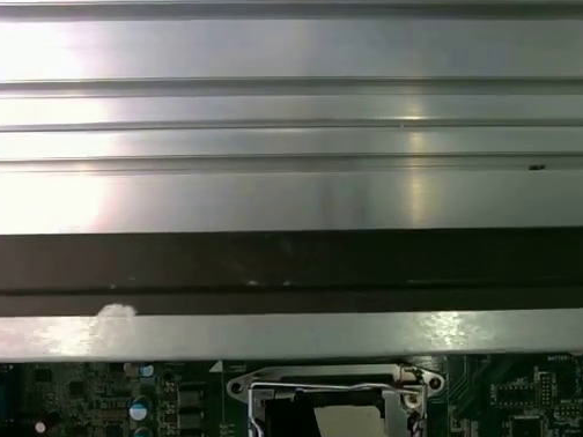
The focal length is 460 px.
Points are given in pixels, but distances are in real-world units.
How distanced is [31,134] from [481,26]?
244mm

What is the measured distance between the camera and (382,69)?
24.7cm

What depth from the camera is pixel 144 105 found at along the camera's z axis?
237 millimetres

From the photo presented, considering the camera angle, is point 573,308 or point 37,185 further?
point 37,185

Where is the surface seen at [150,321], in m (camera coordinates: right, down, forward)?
(-0.020, 0.015, 0.064)

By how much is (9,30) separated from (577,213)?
12.43 inches

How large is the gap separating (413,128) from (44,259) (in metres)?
0.221

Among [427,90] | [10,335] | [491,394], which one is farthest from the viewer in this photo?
[427,90]

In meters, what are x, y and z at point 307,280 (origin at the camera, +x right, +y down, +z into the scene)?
(0.002, 0.009, 0.065)

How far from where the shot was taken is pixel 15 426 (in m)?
0.198

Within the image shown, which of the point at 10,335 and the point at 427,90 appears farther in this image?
the point at 427,90

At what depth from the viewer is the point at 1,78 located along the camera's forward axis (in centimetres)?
23.0

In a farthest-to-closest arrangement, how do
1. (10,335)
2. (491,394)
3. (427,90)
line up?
(427,90) > (491,394) > (10,335)

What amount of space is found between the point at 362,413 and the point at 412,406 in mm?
24

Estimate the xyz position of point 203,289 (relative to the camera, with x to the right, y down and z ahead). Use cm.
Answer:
(-1.3, 1.0, 6.4)

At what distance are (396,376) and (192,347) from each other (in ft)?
0.565

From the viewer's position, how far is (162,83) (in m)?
0.237

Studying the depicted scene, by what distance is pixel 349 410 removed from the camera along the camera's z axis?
0.207 m

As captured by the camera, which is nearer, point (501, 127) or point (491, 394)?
point (491, 394)

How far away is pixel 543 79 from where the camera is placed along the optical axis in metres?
0.255

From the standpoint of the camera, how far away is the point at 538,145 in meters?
0.258

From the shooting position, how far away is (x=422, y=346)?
67 millimetres

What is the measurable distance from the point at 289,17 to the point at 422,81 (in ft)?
0.254
